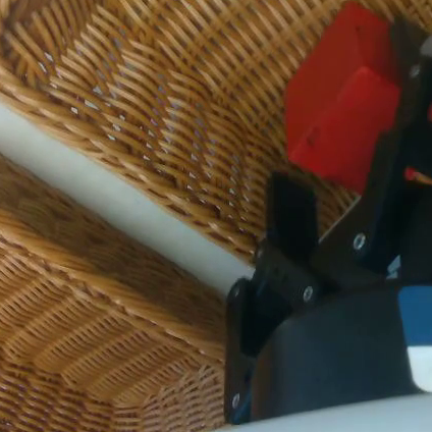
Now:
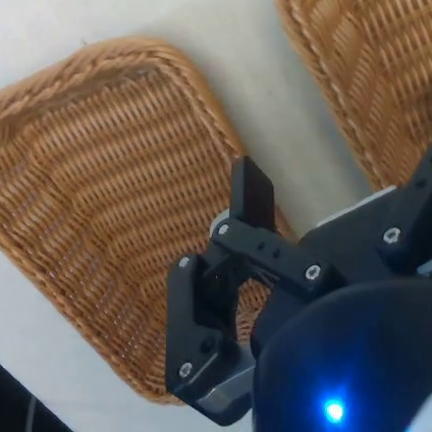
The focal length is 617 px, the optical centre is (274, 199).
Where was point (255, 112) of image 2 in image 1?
[89, 176]
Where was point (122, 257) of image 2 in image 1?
[24, 356]
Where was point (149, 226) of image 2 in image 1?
[34, 322]
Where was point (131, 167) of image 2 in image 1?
out of view
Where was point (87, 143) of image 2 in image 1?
out of view
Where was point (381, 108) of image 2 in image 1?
[221, 150]
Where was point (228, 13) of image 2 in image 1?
out of view
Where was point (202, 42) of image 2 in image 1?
out of view
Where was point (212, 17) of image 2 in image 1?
out of view
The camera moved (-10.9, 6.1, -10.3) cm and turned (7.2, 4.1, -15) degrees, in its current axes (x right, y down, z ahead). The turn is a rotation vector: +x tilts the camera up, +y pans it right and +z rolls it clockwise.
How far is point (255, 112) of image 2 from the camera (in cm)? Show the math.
Same point in image 1: (89, 176)
Lens distortion: small
Corrected for the turn = (89, 176) rotated by (-7.2, -4.1, 15) degrees = (43, 199)
Disparity in x = 43 - 255 = -212 px
Pixels from centre = 43 - 274 = -231 px
Depth = (focal length * move right - pixels from centre * move ahead) / disparity = (617 * (-10.9) - (-231) * (-10.3)) / (-212) = (-6725.3 - 2379.3) / (-212) = -9104.6 / (-212) = 42.9 cm
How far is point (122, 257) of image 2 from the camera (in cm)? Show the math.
Same point in image 1: (24, 356)
Lens distortion: small
Corrected for the turn = (24, 356) rotated by (-7.2, -4.1, 15) degrees = (-84, 366)
Disparity in x = -84 - 122 = -206 px
Pixels from centre = -84 - 274 = -358 px
Depth = (focal length * move right - pixels from centre * move ahead) / disparity = (617 * (-10.9) - (-358) * (-10.3)) / (-206) = (-6725.3 - 3687.4) / (-206) = -10412.7 / (-206) = 50.5 cm
